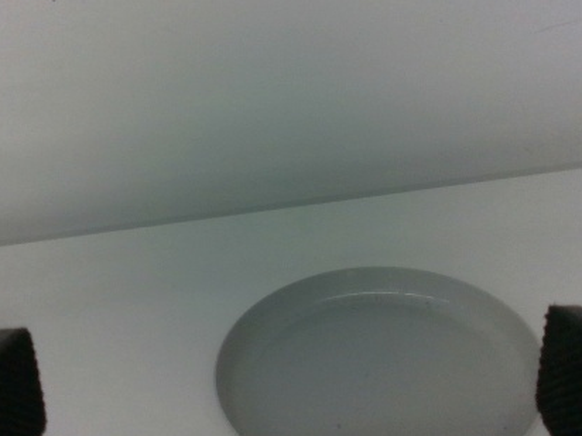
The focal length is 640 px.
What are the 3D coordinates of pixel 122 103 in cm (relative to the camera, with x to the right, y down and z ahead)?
(-16.6, -11.2, 61.9)

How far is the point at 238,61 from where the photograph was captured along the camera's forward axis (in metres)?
0.616

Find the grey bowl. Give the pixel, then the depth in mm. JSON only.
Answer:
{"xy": [383, 364], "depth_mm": 407}

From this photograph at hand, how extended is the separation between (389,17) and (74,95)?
312mm

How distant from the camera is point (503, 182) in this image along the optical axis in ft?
2.062

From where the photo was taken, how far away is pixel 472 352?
16.21 inches

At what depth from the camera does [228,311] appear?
472mm

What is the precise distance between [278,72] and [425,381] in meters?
0.351

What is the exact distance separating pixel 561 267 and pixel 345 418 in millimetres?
222

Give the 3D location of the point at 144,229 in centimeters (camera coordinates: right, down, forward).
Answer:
(-14.0, 1.1, 60.7)

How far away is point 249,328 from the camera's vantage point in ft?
1.456

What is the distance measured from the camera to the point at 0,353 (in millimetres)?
103

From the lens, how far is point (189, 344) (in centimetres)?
43.9

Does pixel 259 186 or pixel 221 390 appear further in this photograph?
pixel 259 186

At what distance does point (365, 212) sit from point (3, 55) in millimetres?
368

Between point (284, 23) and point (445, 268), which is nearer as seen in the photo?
point (445, 268)

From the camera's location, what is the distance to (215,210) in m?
0.686

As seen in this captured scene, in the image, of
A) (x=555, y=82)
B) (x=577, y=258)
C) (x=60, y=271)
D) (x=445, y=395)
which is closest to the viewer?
(x=445, y=395)
